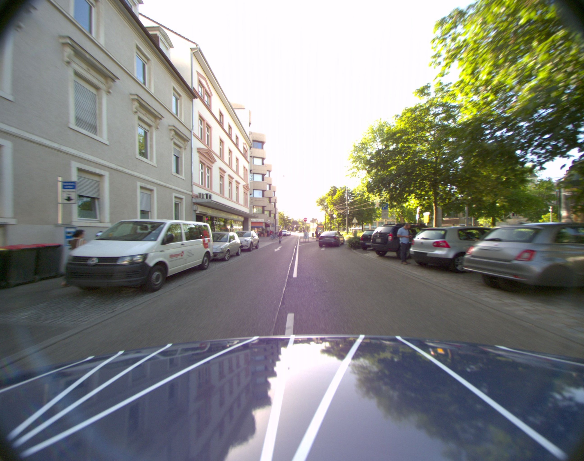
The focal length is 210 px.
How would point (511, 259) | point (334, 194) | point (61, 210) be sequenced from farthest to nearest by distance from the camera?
point (334, 194)
point (61, 210)
point (511, 259)

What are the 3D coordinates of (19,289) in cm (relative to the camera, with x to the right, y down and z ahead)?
(-729, 151, 546)

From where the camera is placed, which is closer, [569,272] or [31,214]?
[569,272]

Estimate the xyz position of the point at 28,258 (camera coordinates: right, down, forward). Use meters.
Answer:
(-7.13, 0.68, 5.52)

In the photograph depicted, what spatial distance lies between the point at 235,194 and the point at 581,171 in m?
25.6

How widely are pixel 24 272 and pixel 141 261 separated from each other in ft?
11.6

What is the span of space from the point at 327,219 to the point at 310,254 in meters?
58.8

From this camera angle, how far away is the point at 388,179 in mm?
11681

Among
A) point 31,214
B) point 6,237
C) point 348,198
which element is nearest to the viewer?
point 6,237

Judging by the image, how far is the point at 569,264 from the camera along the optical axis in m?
3.85

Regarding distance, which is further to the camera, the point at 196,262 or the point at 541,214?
the point at 541,214

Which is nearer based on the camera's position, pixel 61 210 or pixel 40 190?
pixel 40 190

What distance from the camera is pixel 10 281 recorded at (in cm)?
521

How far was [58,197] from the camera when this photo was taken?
654 centimetres

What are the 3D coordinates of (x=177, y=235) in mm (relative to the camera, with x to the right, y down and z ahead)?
(-3645, 95, 6484)

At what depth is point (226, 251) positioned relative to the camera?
10550mm

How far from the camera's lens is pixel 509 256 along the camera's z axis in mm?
4312

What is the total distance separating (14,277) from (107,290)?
324 centimetres

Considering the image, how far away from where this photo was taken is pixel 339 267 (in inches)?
345

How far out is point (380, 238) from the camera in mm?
9694

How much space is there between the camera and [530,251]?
4.07 meters

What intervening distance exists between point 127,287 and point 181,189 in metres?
11.3

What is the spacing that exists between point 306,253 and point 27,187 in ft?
41.4
